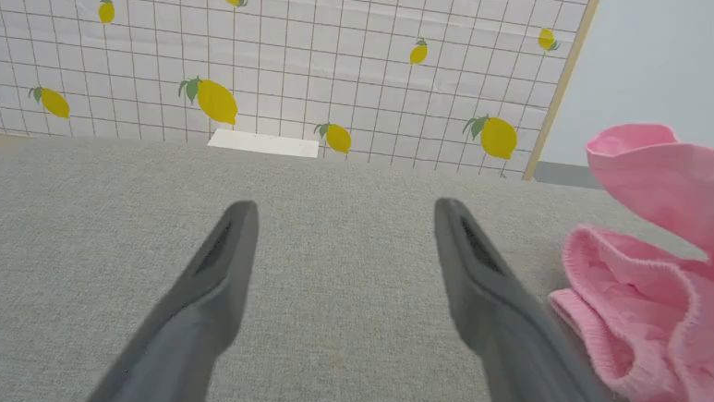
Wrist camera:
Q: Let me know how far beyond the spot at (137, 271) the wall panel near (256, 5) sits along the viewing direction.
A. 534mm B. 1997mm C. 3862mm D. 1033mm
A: A
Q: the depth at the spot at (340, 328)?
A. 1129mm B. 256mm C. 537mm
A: B
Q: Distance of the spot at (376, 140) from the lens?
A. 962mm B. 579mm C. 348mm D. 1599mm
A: A
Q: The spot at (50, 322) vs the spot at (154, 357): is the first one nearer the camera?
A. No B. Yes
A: A
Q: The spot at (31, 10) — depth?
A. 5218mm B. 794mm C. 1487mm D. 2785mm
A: B
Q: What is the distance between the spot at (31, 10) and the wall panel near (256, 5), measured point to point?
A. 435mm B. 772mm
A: A
